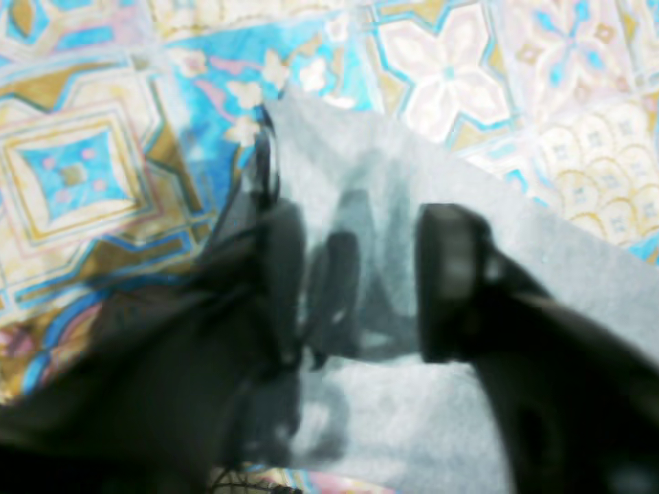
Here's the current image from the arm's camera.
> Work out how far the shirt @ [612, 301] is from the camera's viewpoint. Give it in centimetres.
19.6 centimetres
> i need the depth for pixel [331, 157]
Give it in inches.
6.6 inches
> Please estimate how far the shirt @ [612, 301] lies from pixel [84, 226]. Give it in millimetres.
267 millimetres
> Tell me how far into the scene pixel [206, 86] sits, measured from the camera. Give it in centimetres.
17.4 centimetres
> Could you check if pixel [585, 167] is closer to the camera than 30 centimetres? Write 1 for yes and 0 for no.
1
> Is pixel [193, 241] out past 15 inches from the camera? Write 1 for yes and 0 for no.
0
